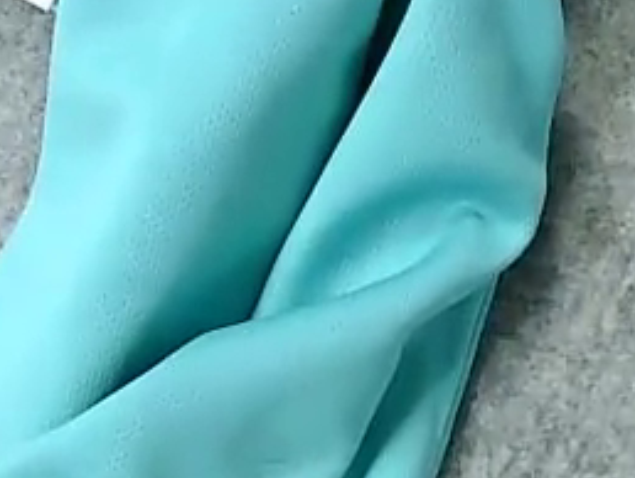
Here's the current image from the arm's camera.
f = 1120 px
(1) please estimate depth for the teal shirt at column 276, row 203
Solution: 218mm.
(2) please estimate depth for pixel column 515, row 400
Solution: 246mm.
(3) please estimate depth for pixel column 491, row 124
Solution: 217mm.
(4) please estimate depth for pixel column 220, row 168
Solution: 209mm.
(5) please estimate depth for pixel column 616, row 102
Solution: 250mm.
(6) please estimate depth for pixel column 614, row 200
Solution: 247mm.
